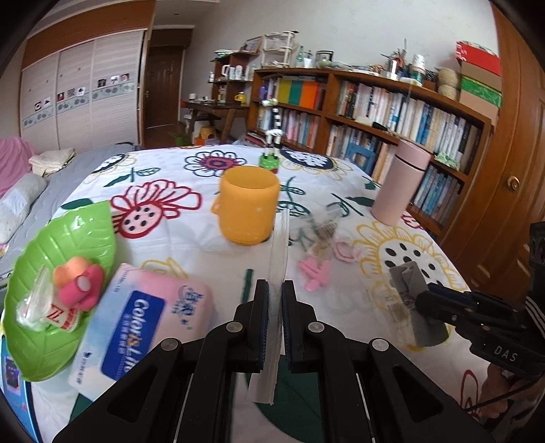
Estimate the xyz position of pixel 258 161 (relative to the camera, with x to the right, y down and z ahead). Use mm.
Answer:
(-35, -166, 483)

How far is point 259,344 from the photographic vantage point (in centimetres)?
7.1

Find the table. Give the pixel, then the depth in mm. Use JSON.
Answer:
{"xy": [170, 235], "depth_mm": 252}

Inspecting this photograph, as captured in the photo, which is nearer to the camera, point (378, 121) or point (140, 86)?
point (378, 121)

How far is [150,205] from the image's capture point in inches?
11.52

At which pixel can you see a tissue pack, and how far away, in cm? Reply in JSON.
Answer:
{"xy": [143, 320], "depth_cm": 11.6}

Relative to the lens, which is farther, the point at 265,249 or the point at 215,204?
the point at 215,204

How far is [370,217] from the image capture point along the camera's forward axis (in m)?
0.37

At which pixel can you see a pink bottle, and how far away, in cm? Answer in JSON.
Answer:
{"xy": [399, 184], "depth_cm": 31.6}

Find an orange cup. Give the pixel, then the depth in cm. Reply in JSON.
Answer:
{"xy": [248, 208], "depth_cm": 22.0}

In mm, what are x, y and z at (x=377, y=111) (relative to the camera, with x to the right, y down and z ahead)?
(505, -575, 800)

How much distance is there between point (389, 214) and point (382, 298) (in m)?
0.19

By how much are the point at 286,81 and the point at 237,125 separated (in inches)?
29.83

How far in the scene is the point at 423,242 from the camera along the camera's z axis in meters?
0.34

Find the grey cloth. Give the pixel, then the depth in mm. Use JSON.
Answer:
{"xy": [408, 283], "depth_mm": 149}

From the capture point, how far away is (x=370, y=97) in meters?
0.80

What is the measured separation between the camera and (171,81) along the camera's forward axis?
3.66 meters

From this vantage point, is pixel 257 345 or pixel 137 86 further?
pixel 137 86

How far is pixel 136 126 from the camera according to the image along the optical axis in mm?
2479

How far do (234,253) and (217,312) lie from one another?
0.08m

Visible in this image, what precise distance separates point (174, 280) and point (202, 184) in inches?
9.99

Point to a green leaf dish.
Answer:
(78, 235)

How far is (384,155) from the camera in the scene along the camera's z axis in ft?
2.72
